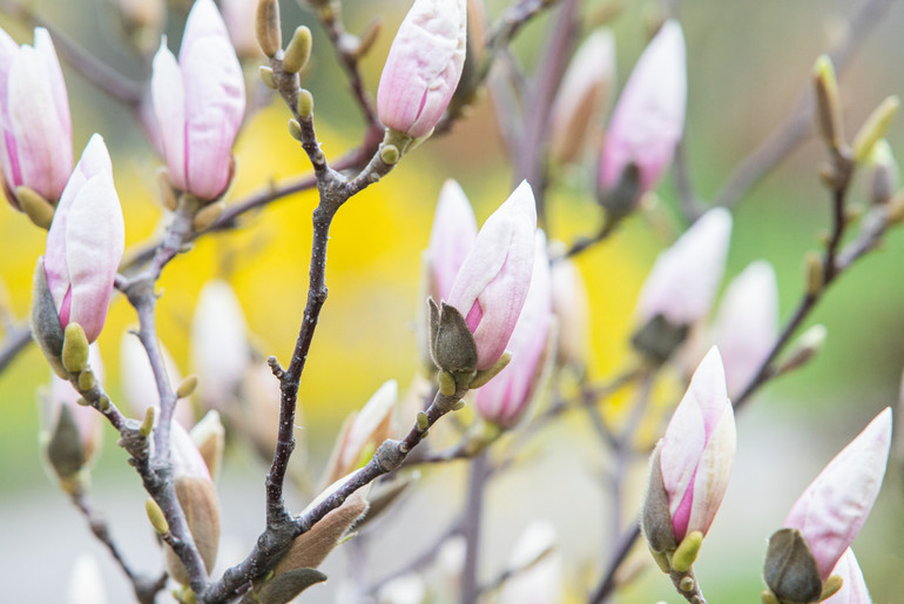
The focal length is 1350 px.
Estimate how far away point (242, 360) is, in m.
0.434
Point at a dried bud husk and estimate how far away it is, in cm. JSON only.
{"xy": [47, 322], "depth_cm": 27.9}
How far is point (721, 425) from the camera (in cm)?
27.6
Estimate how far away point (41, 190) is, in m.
0.306
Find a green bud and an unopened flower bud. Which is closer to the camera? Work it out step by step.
Green bud: at (828, 102), depth: about 36.3 cm
Unopened flower bud: at (81, 249), depth: about 27.8 cm
Depths: 27.8 < 36.3
Closer: unopened flower bud
